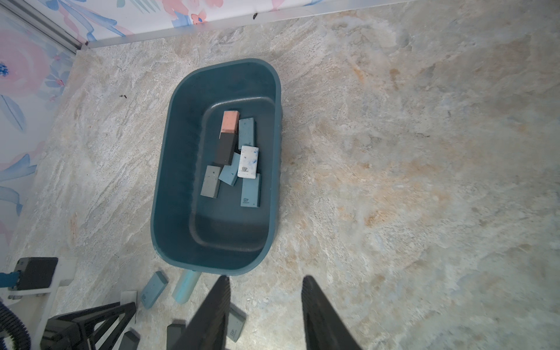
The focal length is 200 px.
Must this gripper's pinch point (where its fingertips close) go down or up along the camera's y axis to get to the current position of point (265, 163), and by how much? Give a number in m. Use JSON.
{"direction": "up", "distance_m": 0.066}

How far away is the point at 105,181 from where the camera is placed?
385 mm

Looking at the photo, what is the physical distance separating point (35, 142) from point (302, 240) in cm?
70.8

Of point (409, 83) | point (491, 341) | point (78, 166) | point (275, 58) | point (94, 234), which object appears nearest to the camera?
point (491, 341)

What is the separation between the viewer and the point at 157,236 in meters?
0.247

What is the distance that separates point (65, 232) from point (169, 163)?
315mm

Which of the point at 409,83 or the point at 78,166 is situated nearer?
the point at 409,83

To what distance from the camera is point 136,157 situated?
0.372 m

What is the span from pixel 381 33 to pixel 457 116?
0.144m

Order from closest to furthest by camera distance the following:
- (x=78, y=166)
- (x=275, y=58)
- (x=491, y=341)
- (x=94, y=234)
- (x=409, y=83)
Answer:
(x=491, y=341) → (x=409, y=83) → (x=275, y=58) → (x=94, y=234) → (x=78, y=166)

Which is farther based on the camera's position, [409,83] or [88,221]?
[88,221]

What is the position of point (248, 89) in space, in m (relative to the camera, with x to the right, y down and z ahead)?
(-0.028, -0.121, 0.298)

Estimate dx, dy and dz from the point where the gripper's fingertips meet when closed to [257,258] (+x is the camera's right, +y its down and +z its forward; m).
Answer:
(-0.011, 0.028, 0.104)

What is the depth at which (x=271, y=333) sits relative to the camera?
241mm

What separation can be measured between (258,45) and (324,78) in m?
0.132

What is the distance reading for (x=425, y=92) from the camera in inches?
9.62

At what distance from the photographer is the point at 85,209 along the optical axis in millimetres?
386

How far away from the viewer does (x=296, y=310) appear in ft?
0.782

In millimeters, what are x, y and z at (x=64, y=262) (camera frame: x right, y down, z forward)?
(-247, 100, 239)

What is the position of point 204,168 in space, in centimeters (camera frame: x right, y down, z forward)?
(-10.0, -1.0, 31.5)

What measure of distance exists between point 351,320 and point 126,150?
0.449 meters

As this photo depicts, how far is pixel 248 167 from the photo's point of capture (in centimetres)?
27.1

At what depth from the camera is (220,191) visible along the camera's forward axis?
0.981 feet

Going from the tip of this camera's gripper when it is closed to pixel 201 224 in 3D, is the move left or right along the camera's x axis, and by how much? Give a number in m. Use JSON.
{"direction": "left", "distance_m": 0.099}

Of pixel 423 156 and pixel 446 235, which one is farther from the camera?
pixel 423 156

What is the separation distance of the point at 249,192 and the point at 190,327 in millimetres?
210

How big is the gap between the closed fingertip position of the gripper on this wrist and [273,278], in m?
0.175
